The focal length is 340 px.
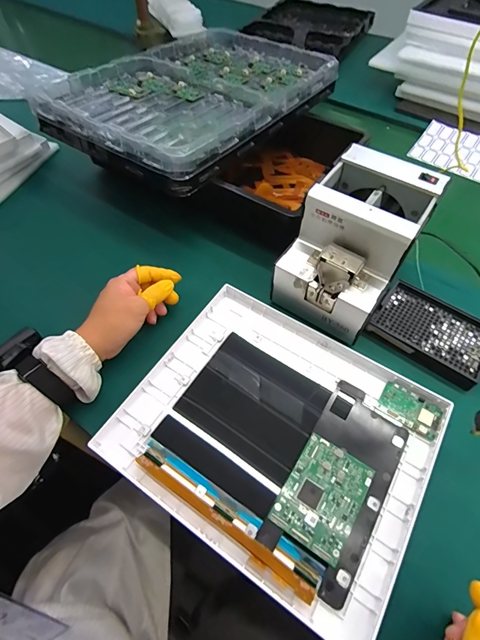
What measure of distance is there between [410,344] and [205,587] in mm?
752

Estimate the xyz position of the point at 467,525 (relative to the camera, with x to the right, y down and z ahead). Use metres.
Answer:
(0.232, 0.210, 0.350)

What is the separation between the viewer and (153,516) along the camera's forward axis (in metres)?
0.525

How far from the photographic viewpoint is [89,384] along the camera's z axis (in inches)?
14.87

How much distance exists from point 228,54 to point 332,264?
25.21 inches

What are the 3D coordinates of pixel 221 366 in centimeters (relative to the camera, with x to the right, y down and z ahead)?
(-7.4, 18.8, 138.0)

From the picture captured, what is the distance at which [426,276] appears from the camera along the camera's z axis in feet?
1.572

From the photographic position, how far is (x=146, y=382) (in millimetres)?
404

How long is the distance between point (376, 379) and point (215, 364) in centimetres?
100.8

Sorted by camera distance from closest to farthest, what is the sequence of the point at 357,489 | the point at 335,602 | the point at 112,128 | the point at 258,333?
the point at 335,602 < the point at 357,489 < the point at 258,333 < the point at 112,128

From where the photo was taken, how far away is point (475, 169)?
0.673 meters

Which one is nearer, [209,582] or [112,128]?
[112,128]

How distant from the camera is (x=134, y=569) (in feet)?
1.519

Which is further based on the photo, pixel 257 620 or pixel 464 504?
pixel 257 620

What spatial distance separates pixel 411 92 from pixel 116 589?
1096mm

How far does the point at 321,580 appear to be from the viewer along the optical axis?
307 mm

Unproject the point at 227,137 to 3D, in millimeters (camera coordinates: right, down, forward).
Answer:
(-18, -267, 501)

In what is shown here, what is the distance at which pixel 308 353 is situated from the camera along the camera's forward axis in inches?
16.90

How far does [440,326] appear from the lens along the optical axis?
0.450 m

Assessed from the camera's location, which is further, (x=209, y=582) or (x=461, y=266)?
(x=209, y=582)

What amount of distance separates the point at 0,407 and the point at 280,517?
0.955 ft

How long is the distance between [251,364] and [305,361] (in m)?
0.928

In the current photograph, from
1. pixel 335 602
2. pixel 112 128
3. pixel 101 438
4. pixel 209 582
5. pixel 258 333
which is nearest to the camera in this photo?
pixel 335 602
